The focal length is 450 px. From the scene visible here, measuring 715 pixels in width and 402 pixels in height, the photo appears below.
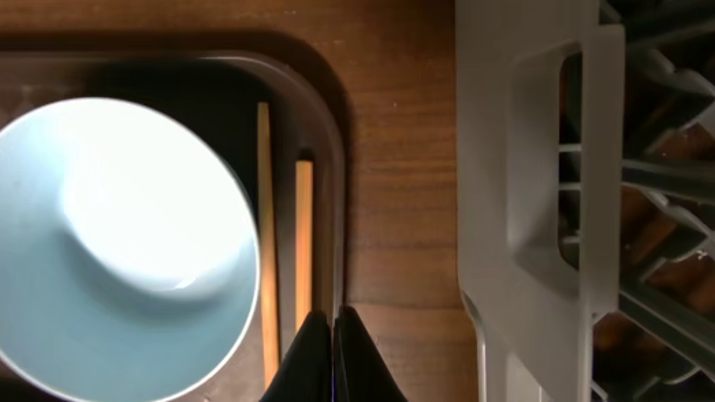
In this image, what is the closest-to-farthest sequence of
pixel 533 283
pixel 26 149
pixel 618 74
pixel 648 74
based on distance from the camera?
pixel 618 74 < pixel 533 283 < pixel 26 149 < pixel 648 74

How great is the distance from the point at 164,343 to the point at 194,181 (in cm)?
7.5

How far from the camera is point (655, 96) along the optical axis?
0.641ft

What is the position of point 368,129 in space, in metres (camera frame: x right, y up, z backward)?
(0.005, 0.033, -0.201)

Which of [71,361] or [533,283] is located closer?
[533,283]

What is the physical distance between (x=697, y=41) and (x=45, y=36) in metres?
0.28

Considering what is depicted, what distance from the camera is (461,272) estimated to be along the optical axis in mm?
208

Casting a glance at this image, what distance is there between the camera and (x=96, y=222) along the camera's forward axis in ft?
0.67

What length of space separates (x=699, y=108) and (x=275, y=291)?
18.9 centimetres

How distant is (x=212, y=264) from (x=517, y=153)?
0.14m

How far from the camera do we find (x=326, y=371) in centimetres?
7.2

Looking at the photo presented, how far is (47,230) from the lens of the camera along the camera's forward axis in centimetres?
19.1

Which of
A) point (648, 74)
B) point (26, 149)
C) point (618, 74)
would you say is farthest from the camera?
point (648, 74)

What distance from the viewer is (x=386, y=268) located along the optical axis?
0.697 ft

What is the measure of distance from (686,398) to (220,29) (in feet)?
0.85

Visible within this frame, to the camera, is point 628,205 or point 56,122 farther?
point 628,205

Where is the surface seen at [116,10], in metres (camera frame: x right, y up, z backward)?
(-0.110, 0.087, -0.191)

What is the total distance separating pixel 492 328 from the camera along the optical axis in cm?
17.2

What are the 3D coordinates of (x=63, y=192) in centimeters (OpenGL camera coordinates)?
(-13.7, 0.4, -19.5)

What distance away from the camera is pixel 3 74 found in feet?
0.63

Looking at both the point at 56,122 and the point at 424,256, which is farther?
the point at 424,256

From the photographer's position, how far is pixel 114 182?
20.0 cm

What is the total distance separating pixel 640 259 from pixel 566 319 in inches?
4.52
